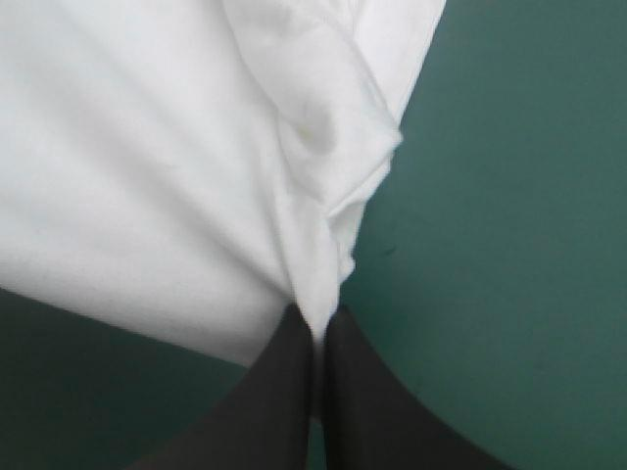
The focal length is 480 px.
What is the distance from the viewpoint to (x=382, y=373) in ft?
0.284

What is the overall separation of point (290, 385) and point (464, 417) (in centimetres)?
12.8

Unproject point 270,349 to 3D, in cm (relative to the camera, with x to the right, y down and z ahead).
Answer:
(-0.8, 2.7, 9.5)

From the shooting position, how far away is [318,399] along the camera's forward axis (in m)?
0.109

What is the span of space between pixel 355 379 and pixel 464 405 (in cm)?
12.1

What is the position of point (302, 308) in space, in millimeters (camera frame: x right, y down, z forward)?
(-2, 23, 114)

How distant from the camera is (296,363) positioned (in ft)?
0.296

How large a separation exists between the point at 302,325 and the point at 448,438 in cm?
4.4

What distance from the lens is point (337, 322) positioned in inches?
4.18

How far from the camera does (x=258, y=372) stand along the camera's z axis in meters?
0.086

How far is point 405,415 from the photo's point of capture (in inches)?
2.90

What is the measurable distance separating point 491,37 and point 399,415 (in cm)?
16.9

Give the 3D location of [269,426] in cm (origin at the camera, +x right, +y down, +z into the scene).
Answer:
(-0.6, 3.1, 7.0)

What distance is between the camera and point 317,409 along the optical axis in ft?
0.365

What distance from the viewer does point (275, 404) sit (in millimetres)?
76

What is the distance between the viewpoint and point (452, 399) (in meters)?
0.186
